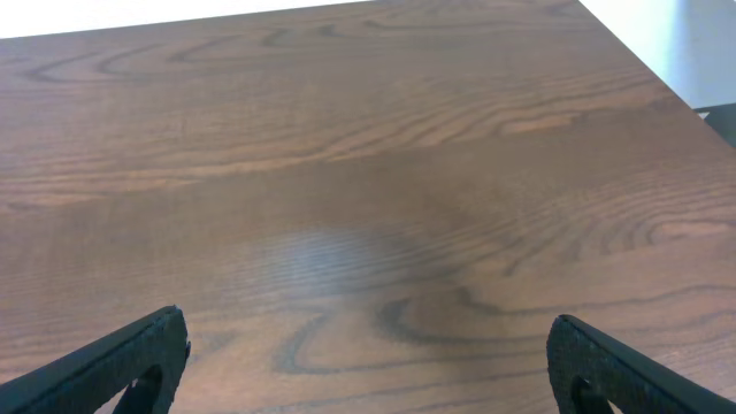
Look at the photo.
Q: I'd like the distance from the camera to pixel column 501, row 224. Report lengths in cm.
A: Roughly 39.4 centimeters from the viewpoint.
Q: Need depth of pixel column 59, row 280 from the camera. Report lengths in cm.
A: Depth: 35.5 centimeters.
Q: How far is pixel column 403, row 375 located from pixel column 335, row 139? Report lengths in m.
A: approx 0.276 meters
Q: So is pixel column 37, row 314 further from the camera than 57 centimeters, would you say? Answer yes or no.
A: No.
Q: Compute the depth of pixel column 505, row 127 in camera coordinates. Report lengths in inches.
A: Maybe 18.6 inches.
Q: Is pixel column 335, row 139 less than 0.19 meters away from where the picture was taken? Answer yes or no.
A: No.
